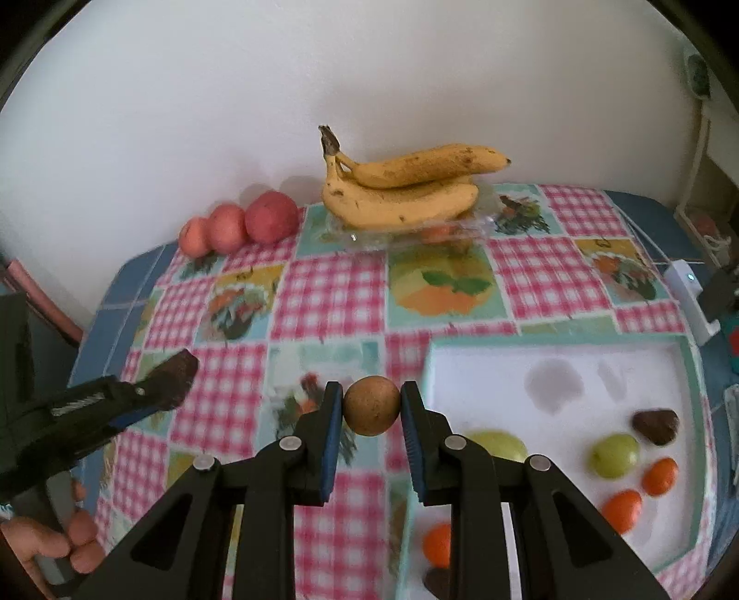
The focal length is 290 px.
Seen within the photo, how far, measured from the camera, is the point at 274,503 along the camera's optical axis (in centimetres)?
5.7

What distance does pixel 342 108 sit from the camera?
0.31m

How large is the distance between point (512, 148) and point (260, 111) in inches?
14.57

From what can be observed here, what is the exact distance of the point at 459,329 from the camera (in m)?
0.25

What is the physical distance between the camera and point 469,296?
266mm

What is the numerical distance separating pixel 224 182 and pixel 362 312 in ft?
1.15

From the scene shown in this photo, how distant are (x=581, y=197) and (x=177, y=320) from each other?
2.089ft

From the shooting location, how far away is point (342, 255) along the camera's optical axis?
345 millimetres

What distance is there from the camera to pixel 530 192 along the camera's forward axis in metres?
0.34

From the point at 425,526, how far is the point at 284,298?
270mm

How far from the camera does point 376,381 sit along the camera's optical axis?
11.8 cm

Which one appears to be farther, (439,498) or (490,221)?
(490,221)

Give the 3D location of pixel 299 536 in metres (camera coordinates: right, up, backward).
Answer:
(-0.057, -0.182, -0.178)

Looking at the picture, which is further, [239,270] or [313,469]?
[239,270]

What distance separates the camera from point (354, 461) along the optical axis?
209mm

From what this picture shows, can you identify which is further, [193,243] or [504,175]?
[193,243]

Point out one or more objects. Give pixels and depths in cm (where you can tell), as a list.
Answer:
- white tray (545, 356): 21.4 cm
- dark avocado (656, 426)
- small round brown fruit (372, 405): 11.2 cm
- clear plastic box (415, 230)

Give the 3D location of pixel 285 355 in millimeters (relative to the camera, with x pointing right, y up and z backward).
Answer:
(-83, -38, -276)
